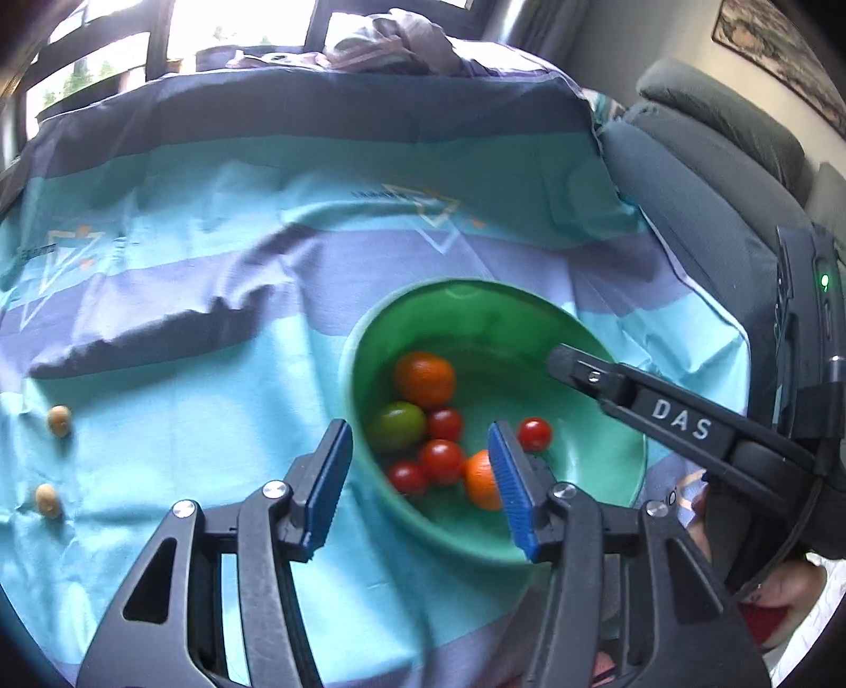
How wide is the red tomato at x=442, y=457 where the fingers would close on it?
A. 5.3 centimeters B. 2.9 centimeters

B.

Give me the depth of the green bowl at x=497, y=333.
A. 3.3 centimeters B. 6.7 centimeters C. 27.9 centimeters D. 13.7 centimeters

C.

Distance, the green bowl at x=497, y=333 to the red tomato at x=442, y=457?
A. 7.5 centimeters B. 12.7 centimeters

B.

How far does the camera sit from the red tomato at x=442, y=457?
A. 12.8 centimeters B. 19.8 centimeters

B.

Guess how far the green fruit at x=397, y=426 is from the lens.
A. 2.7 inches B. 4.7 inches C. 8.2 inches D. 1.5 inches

C.

